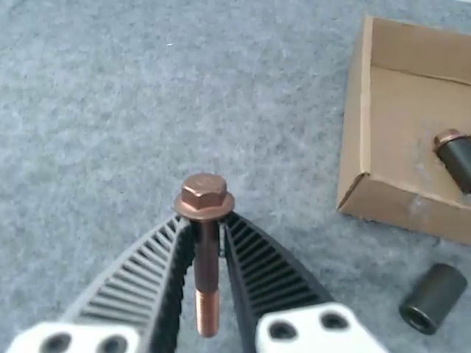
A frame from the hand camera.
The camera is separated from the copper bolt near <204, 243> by 11.4 cm.
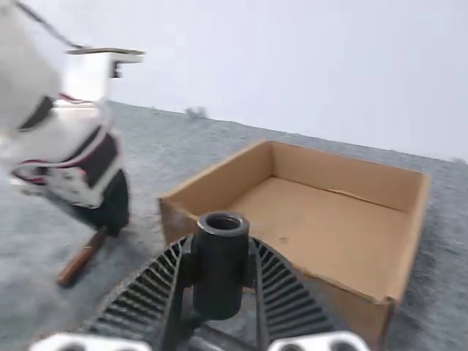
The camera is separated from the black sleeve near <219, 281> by 11.2 cm.
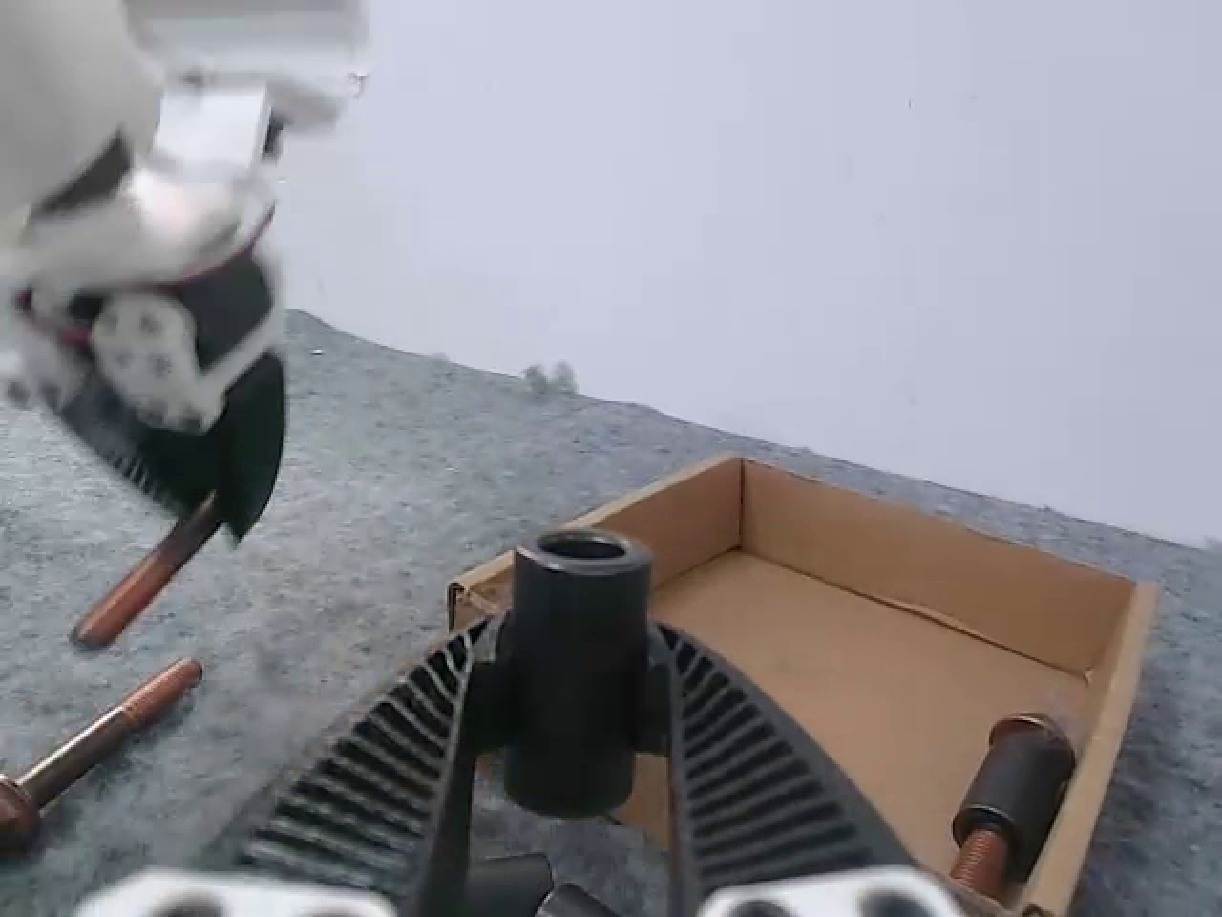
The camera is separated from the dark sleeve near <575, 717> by 11.0 cm.
